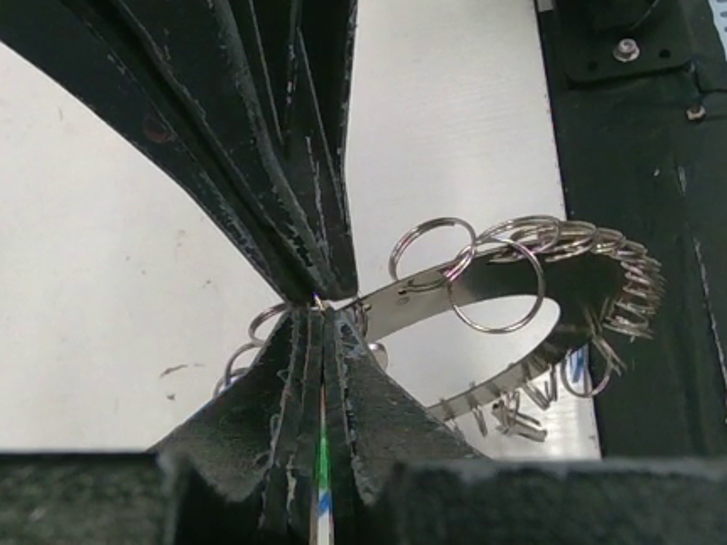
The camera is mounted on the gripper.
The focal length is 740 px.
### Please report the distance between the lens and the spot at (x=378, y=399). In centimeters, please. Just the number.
10

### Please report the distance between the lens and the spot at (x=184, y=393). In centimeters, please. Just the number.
42

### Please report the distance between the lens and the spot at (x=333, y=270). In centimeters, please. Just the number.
16

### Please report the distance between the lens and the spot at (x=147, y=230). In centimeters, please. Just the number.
47

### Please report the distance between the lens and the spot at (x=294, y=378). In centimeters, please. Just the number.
10

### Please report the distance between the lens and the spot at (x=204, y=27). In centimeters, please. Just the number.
12

